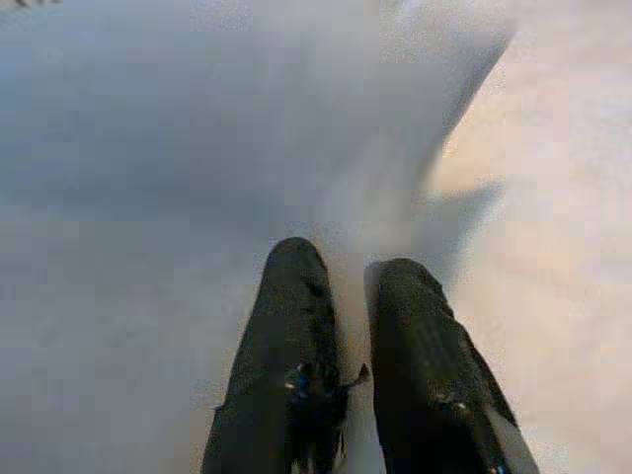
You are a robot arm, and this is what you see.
Question: From the viewpoint of this shot, is the spot at pixel (274, 319) under 30 mm away?
Answer: No.

Question: From where this photo was taken, how far away is the spot at pixel (268, 263)?
Answer: 85 mm.

Question: What's the camera's distance to the spot at pixel (290, 342)?
Answer: 62 mm.

